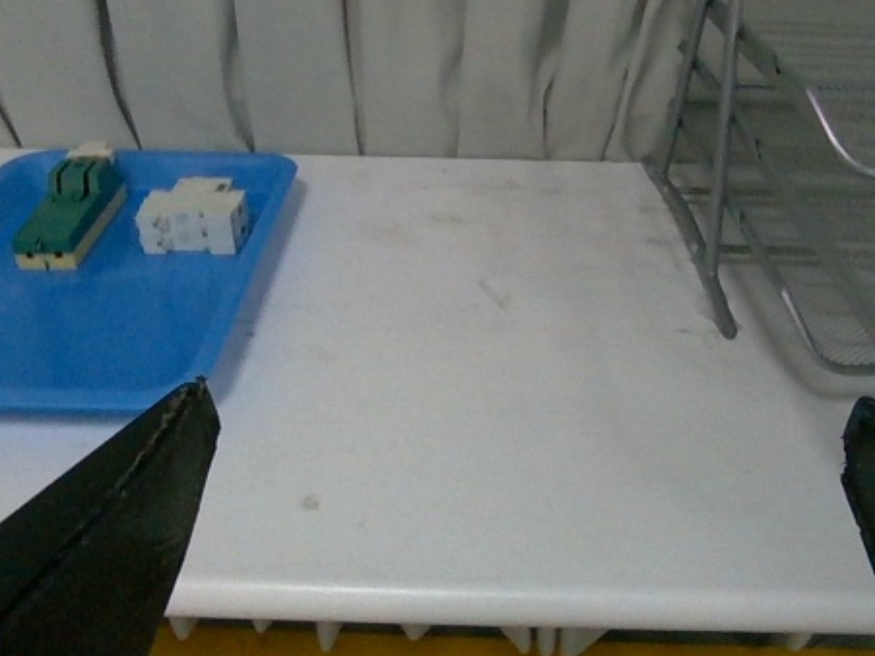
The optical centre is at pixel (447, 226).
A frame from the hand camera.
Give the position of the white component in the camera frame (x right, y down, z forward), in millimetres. (-190, -5, 587)
